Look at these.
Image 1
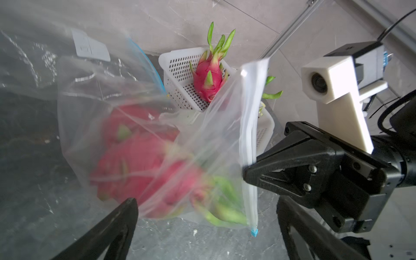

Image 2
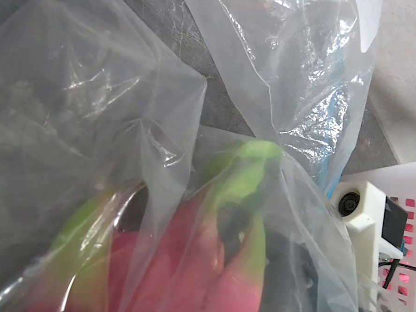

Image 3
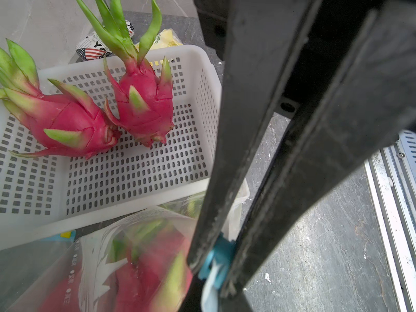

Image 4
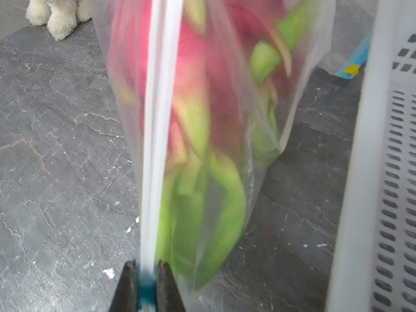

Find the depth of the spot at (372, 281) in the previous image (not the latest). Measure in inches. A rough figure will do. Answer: About 11 inches.
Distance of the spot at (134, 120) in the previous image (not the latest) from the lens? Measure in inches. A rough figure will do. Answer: About 11 inches.
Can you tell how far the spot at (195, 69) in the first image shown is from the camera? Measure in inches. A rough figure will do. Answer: About 20 inches.
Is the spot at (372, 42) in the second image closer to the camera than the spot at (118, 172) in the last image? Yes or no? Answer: Yes.
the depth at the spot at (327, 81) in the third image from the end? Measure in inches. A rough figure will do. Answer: About 9 inches.
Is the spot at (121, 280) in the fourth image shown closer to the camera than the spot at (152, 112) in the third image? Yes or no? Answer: Yes.
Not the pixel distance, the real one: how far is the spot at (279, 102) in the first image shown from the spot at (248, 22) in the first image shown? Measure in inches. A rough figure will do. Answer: About 17 inches.
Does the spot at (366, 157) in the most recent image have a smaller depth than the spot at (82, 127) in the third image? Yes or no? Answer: Yes.
